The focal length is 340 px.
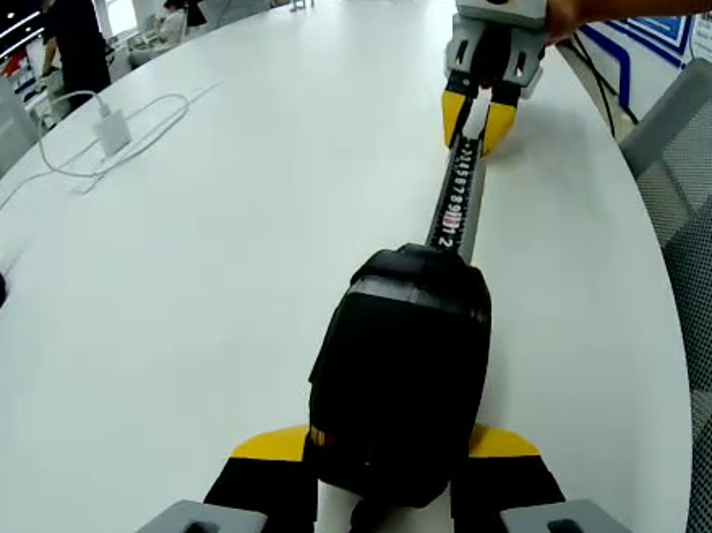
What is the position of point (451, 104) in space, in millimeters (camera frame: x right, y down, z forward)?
(78, -137, 259)

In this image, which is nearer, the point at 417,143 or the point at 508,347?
the point at 508,347

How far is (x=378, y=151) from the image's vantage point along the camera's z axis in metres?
0.291

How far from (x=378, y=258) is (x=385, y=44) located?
0.624m

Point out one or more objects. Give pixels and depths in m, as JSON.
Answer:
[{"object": "case", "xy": [399, 370], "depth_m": 0.074}, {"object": "blade", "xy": [456, 193], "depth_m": 0.227}]

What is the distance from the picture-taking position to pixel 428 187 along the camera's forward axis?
25.4 centimetres

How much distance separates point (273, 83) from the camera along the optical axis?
445 mm

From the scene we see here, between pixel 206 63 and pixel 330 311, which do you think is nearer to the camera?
pixel 330 311

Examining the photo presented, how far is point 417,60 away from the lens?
18.64 inches

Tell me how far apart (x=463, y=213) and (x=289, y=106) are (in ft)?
0.901

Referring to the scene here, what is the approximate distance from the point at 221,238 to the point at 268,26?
3.094 ft

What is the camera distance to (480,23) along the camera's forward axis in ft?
0.749

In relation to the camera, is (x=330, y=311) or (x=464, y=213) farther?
(x=464, y=213)

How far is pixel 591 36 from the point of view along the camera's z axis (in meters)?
2.263

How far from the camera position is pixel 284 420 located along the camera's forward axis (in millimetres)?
152

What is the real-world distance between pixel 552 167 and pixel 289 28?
33.21 inches

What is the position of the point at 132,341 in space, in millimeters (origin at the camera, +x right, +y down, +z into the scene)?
(-148, 47, 187)

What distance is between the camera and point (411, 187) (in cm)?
25.4
